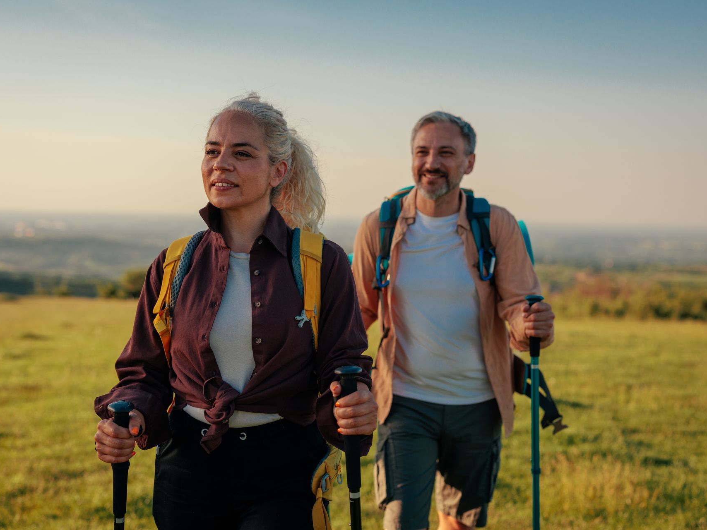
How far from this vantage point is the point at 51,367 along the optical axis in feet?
46.5

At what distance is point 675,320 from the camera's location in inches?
1016

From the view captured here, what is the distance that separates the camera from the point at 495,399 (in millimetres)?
4498

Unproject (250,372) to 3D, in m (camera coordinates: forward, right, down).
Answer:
(2.79, -0.44, 0.46)

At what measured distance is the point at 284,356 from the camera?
2737 mm

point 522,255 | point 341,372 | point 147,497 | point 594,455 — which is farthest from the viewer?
point 594,455

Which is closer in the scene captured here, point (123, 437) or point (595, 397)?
point (123, 437)

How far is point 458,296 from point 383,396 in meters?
0.86

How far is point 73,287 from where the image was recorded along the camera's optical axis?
40455 mm

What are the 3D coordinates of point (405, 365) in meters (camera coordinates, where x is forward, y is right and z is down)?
(4.50, 0.36, 0.69)

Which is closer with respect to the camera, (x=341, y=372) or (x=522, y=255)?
(x=341, y=372)

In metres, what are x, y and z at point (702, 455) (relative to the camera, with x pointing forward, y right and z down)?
(8.41, 4.43, 2.42)

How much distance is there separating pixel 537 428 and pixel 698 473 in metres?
4.36

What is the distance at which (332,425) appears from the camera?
2.70m

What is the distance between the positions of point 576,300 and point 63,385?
2428 centimetres

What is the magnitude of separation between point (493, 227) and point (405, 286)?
733 mm

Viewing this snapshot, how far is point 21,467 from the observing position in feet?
25.0

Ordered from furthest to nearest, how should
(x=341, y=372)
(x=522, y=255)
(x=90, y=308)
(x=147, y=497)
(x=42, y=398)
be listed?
(x=90, y=308) → (x=42, y=398) → (x=147, y=497) → (x=522, y=255) → (x=341, y=372)

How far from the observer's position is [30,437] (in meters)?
9.06

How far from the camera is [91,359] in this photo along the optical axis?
1522cm

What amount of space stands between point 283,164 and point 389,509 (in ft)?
8.34

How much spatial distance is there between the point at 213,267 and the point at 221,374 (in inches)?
18.8
